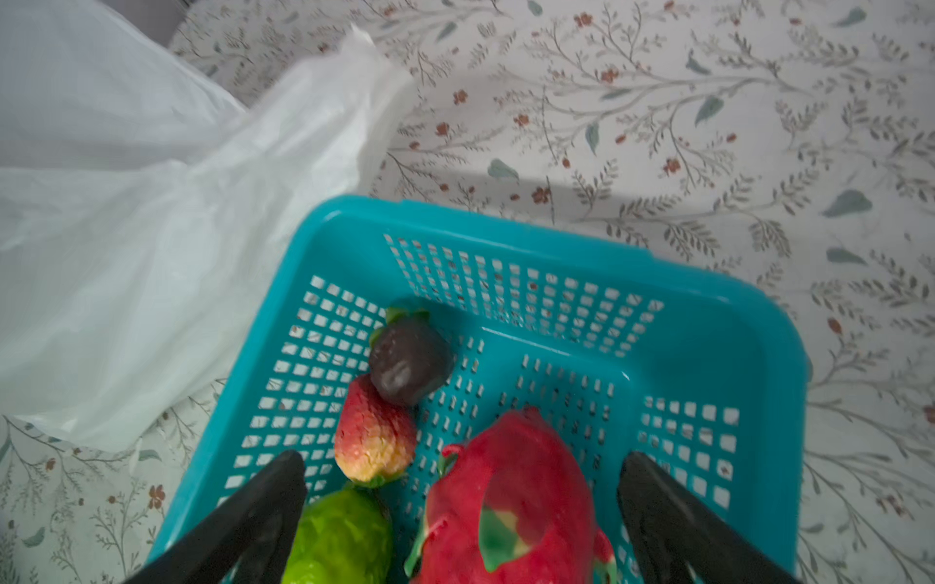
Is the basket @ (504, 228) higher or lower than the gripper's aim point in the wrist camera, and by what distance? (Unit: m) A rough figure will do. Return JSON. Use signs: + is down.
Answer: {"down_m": -0.03}
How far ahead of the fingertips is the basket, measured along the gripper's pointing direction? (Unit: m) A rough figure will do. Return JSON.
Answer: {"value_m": 0.11}
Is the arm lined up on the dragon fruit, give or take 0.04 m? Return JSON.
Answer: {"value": false}
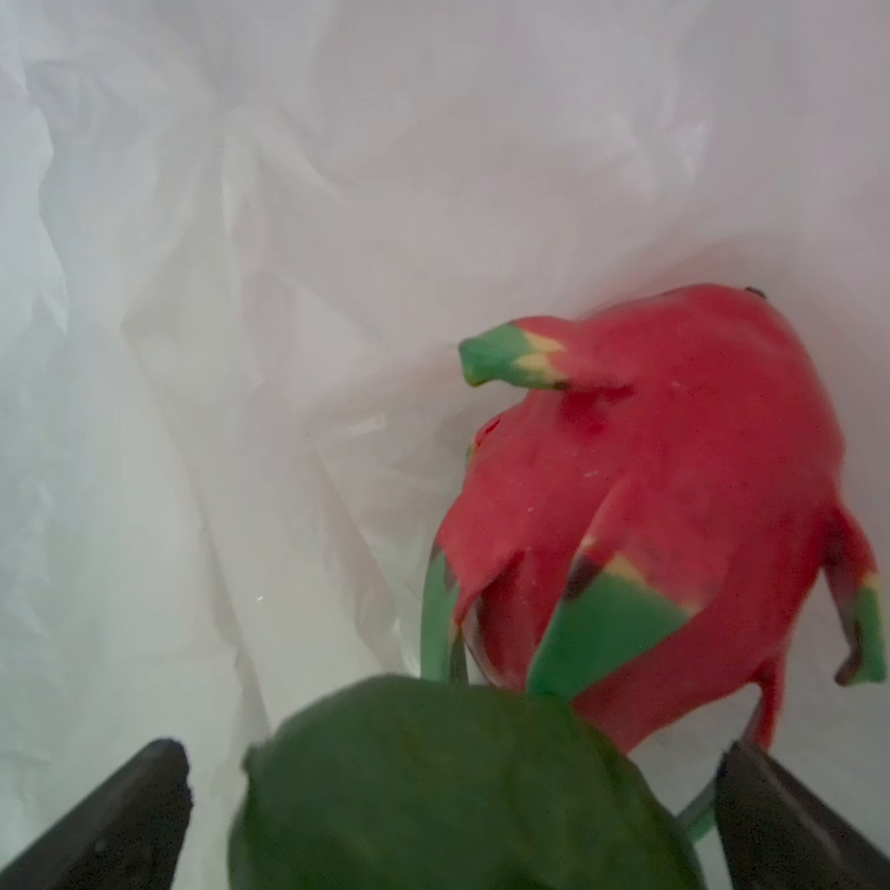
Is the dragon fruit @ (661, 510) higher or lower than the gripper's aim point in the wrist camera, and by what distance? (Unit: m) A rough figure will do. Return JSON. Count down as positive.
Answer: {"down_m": -0.04}
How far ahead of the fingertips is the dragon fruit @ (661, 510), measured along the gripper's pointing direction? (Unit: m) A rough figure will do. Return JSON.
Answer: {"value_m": 0.02}
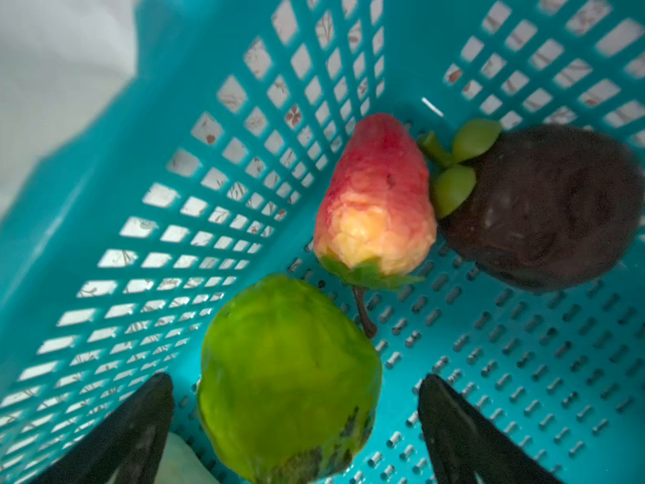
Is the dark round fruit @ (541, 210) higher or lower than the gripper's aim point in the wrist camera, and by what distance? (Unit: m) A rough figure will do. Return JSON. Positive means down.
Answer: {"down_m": -0.06}
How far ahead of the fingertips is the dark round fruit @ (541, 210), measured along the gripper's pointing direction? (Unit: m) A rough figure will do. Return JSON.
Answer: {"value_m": 0.02}
